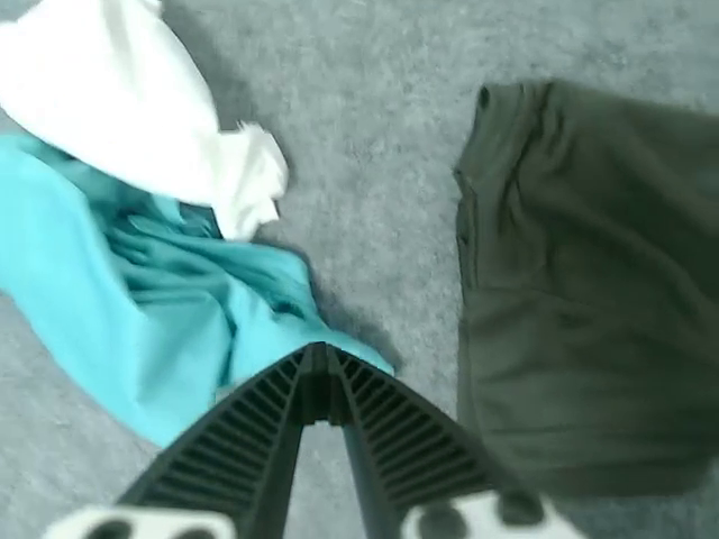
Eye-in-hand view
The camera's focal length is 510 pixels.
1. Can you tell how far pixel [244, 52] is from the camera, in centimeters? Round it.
32
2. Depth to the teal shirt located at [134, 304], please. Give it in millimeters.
229
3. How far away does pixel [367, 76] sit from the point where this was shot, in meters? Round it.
0.30
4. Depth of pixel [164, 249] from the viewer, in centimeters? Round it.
27
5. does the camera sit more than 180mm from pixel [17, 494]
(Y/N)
Y
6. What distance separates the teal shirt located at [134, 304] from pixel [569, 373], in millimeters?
216
